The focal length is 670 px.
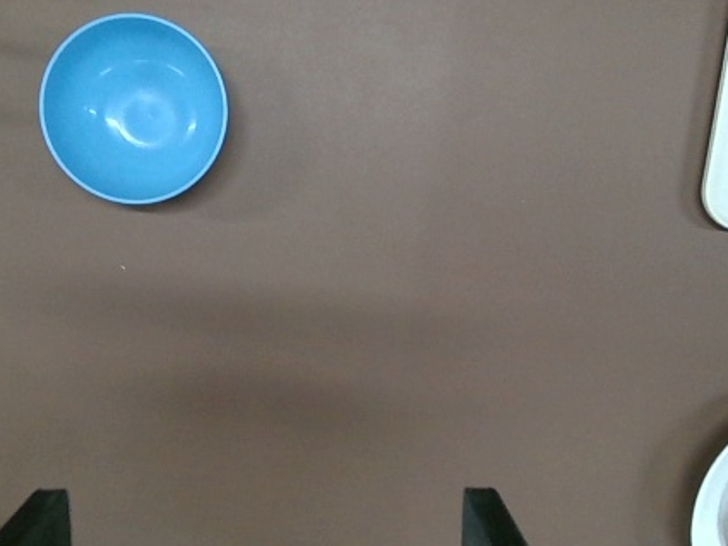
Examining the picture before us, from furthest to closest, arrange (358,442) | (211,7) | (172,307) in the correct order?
(358,442) > (172,307) > (211,7)

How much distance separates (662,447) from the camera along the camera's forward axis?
1.959 ft

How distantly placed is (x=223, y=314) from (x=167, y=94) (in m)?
0.18

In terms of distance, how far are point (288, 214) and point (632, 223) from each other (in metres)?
0.28

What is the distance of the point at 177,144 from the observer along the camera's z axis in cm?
50.2

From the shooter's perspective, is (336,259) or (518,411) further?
(518,411)

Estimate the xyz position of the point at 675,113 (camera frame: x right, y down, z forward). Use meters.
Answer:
(0.251, -0.129, 0.552)

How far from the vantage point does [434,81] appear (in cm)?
52.7

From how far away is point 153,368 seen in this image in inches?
21.24

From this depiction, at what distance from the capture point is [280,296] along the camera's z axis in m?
0.54

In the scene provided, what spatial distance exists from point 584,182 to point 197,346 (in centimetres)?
34.4

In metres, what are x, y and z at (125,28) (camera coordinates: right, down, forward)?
(-0.171, -0.176, 0.457)

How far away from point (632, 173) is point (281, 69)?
0.30 meters

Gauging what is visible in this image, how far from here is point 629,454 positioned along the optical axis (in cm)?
59.5

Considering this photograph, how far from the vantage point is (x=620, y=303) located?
572 mm

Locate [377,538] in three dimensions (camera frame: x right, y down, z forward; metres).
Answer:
(0.011, 0.230, 0.583)

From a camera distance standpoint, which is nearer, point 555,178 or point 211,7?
point 211,7

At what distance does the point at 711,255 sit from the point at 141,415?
1.621ft

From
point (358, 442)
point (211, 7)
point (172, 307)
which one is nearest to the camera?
point (211, 7)

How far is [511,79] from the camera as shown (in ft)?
1.75

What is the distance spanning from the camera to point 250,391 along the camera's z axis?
55.1 centimetres

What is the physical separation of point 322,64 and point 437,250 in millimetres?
176

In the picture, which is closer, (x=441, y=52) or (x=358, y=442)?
(x=441, y=52)
